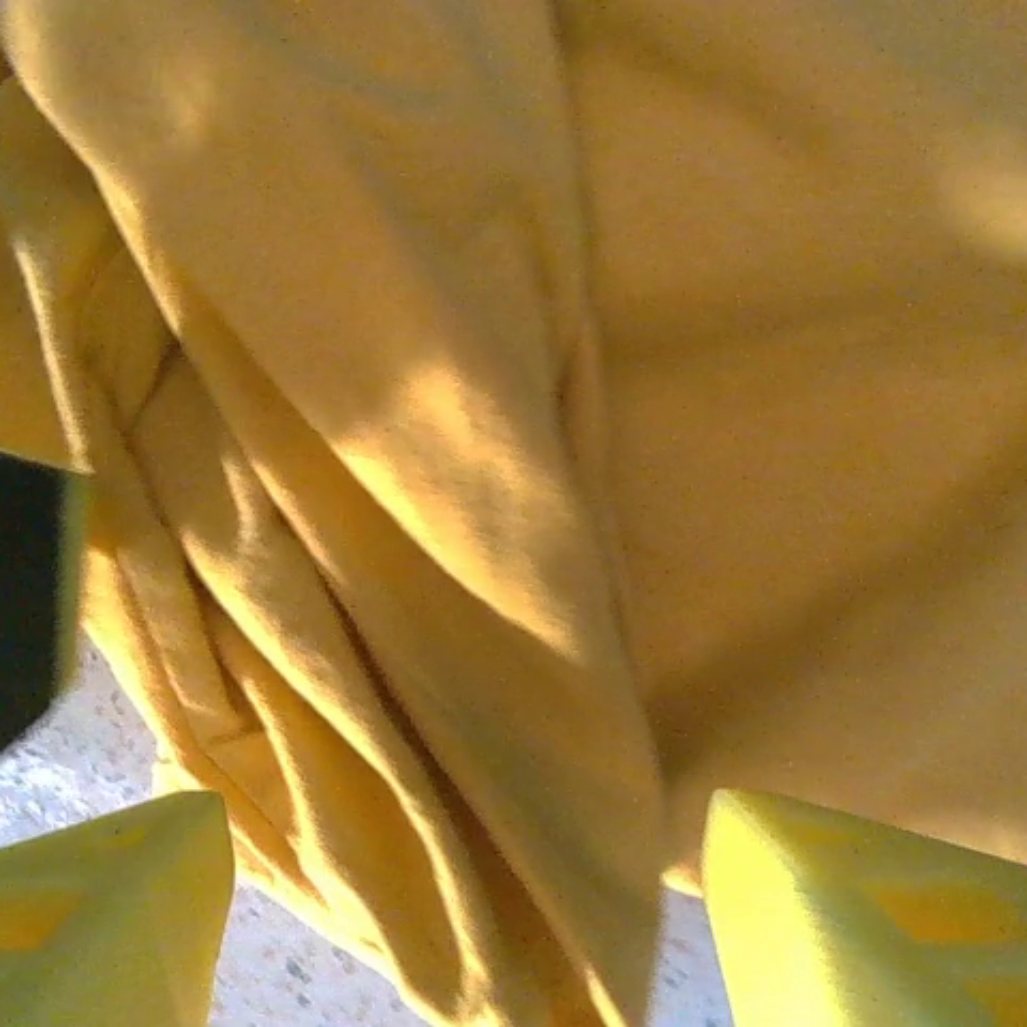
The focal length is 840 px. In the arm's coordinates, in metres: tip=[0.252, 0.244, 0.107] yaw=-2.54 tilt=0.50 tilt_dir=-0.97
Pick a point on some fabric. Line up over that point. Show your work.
Fabric: pixel (595, 407)
Spot straight below the gripper: (466, 736)
Offset right in the picture: about 0.024 m
Offset up in the picture: about 0.058 m
Picture right, in the arm's axes = (cos(yaw), sin(yaw)) = (cos(-2.54), sin(-2.54)) = (-0.824, -0.566)
Picture up, in the arm's axes = (-sin(yaw), cos(yaw)) = (0.566, -0.824)
Move = offset right * picture right + offset up * picture up = 0.024 * (-0.824, -0.566) + 0.058 * (0.566, -0.824) = (0.013, -0.061) m
Goal = tip + move = (0.252, 0.244) + (0.013, -0.061) = (0.265, 0.183) m
Length of the move = sqrt(0.013^2 + (-0.061)^2) = 0.062 m
Lined up already (within 0.02 m)? 0.062 >= 0.02, so no
